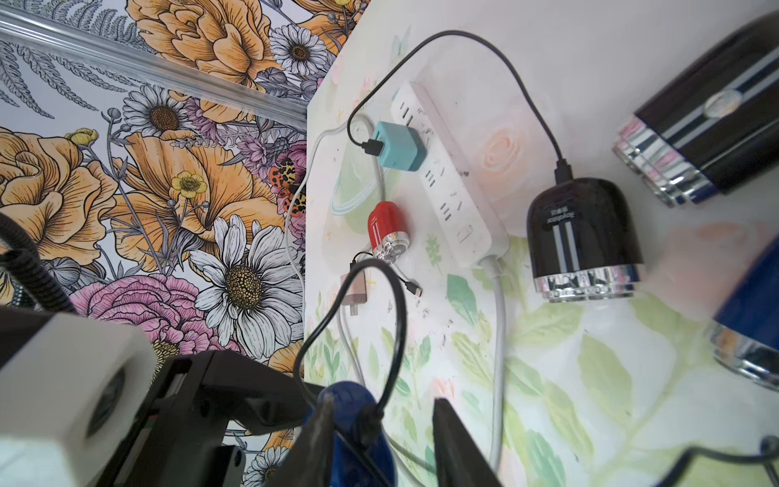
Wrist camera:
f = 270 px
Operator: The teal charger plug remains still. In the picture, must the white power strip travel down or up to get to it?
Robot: up
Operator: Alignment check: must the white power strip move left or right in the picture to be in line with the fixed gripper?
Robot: left
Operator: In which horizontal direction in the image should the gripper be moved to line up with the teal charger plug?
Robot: right
